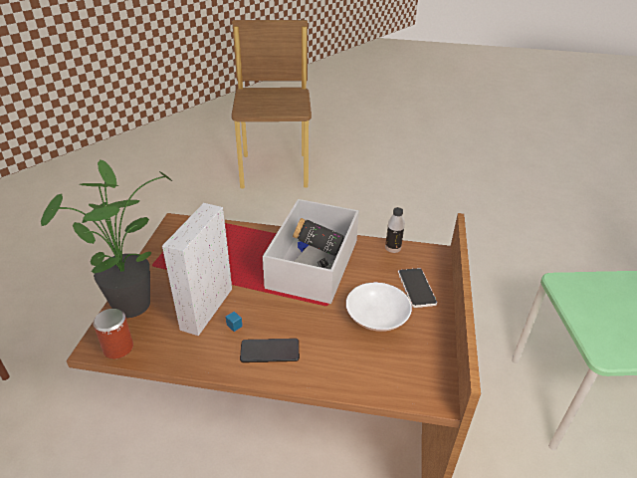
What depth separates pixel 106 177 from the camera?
1243 millimetres

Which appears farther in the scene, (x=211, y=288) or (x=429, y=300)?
(x=429, y=300)

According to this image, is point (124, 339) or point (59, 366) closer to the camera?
point (124, 339)

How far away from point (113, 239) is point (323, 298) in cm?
57.3

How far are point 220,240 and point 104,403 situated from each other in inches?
39.51

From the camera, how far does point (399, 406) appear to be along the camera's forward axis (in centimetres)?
121.5

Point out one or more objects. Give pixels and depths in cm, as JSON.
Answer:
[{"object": "phone", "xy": [417, 288], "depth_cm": 151.8}, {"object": "can", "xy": [113, 333], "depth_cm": 125.0}, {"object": "box", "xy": [198, 267], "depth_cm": 128.4}, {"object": "bowl", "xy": [378, 306], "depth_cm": 146.4}]

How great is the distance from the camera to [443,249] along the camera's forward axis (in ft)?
5.492

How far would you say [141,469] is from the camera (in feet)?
5.759

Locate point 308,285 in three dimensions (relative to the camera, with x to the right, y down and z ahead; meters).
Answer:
(-0.029, 0.129, 1.456)

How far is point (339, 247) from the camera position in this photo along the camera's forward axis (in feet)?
5.009

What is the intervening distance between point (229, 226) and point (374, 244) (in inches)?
19.09

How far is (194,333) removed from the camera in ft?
4.492

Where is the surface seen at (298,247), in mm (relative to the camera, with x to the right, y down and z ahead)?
(-64, 27, 1657)

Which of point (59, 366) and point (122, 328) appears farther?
point (59, 366)

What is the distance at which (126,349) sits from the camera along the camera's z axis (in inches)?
51.34

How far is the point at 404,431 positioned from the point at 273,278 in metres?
0.831

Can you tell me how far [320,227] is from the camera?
5.037ft
